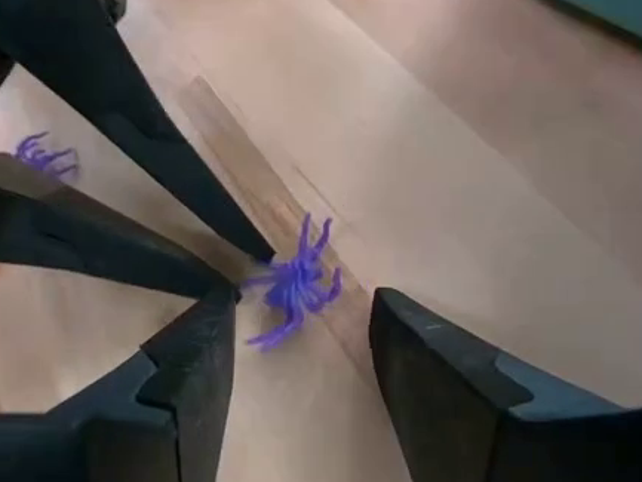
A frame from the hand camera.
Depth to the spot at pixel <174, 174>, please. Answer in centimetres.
10.2
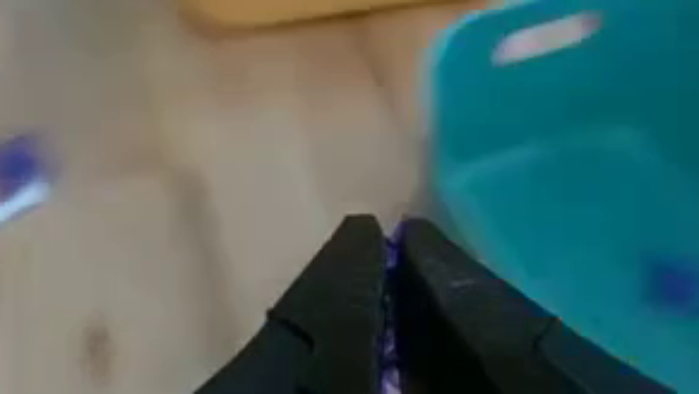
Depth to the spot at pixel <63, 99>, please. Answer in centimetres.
31.8
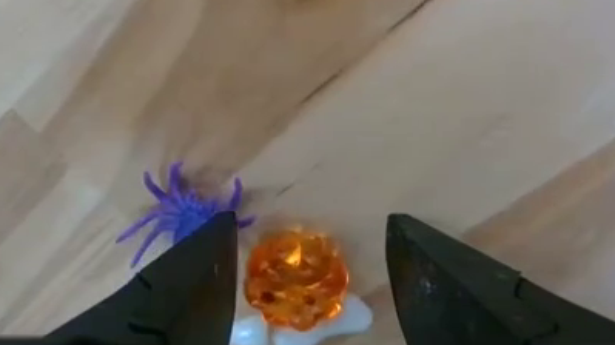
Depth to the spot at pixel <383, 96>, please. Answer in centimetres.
10.4
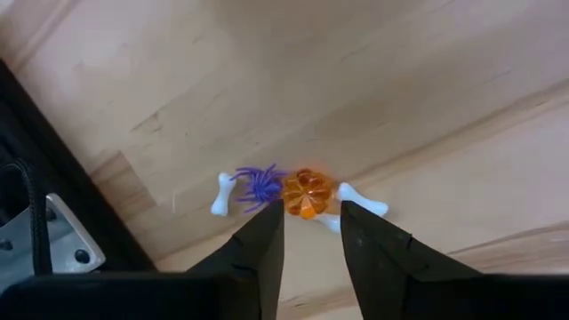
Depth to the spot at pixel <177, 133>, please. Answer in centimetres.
15.7
